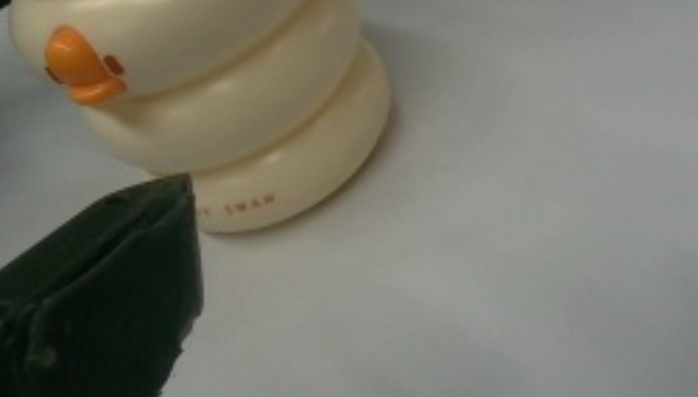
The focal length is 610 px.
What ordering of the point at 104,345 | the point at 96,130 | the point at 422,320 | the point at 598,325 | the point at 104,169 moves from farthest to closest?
the point at 104,169
the point at 96,130
the point at 422,320
the point at 598,325
the point at 104,345

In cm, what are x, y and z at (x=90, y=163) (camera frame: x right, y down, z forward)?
(-12.3, -1.8, 31.2)

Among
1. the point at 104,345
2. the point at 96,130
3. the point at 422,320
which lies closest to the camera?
the point at 104,345

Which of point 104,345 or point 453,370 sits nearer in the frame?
point 104,345

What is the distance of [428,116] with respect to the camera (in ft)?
0.776

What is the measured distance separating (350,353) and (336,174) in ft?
0.202

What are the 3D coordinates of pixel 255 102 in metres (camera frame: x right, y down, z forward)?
(-0.027, -0.029, 0.184)

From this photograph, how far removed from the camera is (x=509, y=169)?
0.201 meters

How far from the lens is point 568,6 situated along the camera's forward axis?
248mm

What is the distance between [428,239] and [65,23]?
0.391ft

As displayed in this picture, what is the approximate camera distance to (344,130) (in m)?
0.208

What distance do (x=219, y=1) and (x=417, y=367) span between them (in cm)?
11.2

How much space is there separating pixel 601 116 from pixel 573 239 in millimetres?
53

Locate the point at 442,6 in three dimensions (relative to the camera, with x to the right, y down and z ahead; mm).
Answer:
(46, -93, 286)

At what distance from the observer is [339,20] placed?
0.642ft

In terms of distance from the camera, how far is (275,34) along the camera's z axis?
18.0 cm

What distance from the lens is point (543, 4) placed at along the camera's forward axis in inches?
10.11

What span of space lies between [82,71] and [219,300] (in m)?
0.088

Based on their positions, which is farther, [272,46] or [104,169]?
[104,169]

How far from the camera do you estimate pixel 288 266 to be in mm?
213

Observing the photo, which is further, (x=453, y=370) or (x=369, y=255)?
(x=369, y=255)

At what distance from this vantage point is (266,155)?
19.9 centimetres
